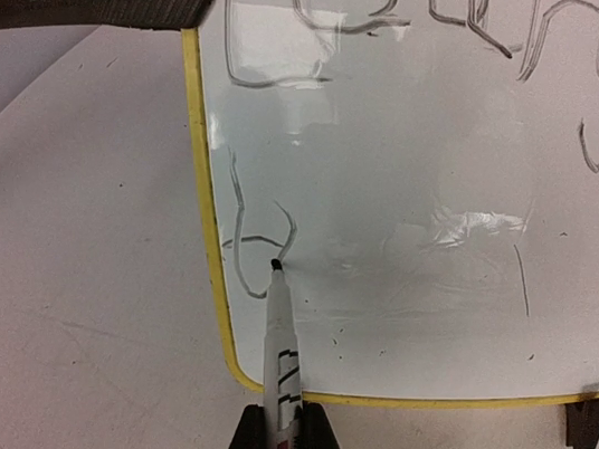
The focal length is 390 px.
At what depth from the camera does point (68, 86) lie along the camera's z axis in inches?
17.41

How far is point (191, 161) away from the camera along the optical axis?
0.310m

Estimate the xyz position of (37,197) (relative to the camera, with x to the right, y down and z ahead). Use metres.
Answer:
(-0.251, -0.026, 0.310)

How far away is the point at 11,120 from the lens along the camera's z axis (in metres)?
0.419

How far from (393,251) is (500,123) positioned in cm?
5.6

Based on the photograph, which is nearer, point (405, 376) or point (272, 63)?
point (272, 63)

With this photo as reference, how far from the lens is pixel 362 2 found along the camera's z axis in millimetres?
97

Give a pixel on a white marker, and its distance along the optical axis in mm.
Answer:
(279, 341), 107 mm

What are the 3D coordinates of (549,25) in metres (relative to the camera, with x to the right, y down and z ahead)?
(0.076, -0.060, 0.089)

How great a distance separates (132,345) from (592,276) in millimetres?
244

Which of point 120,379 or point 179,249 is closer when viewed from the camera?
point 120,379

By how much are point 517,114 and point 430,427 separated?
15.3 cm

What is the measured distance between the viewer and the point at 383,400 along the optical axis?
164 mm

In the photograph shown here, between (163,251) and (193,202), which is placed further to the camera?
(193,202)

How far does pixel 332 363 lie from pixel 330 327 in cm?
2.1

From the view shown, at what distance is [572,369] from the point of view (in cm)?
14.1

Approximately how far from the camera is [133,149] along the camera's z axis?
0.332 meters

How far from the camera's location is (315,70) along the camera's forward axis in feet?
0.356
